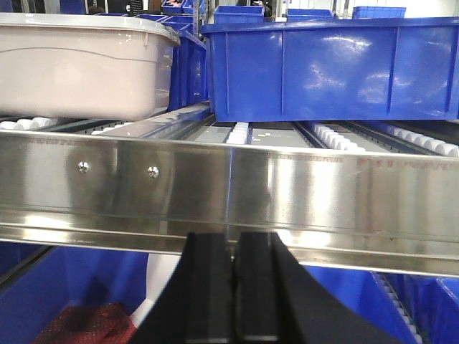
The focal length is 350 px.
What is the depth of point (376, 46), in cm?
60.2
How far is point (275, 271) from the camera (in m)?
0.093
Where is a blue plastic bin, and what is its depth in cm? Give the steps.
Location: (389, 68)
Edge pixels: (330, 20), (331, 118)
Span in the image = sqrt((331 - 330)**2 + (118 - 20)**2) = 98 px
Physical span ~ 16.8 cm
Depth = focal length * physical span / span in the image = 350 * 16.8 / 98 = 60.0 cm
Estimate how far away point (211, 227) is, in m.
0.288
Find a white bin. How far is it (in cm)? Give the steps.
Location: (69, 66)
Edge pixels: (85, 117), (90, 15)
Span in the image = sqrt((90 - 85)**2 + (117 - 15)**2) = 102 px
Physical span ~ 15.3 cm
Depth = focal length * physical span / span in the image = 350 * 15.3 / 102 = 52.5 cm
